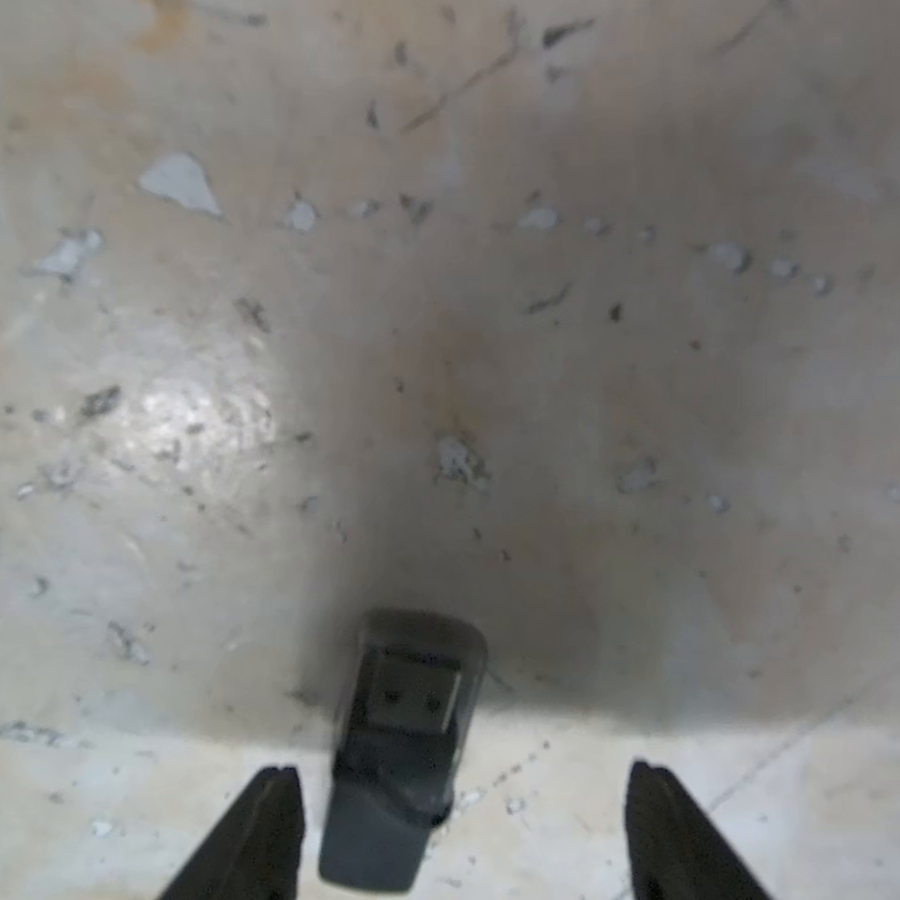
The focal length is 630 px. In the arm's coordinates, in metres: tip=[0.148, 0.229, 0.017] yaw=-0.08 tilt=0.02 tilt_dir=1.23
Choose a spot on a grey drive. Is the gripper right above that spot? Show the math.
Grey drive: at (395, 773)
Where the gripper would land: (437, 781)
Gap right in the image ≈ -0.007 m
Gap up in the image ≈ 0.001 m
Image right, in the arm's axes = (cos(yaw), sin(yaw)) = (cos(-0.08), sin(-0.08)) = (0.997, -0.080)
Image up, in the arm's axes = (-sin(yaw), cos(yaw)) = (0.080, 0.997)
Move = gap right * image right + gap up * image up = -0.007 * (0.997, -0.080) + 0.001 * (0.080, 0.997) = (-0.007, 0.002) m
Target = tip + move = (0.148, 0.229) + (-0.007, 0.002) = (0.141, 0.231) m
Length of the move = sqrt((-0.007)^2 + 0.002^2) = 0.007 m
Lined up (within 0.02 m)? 0.007 < 0.02, so yes
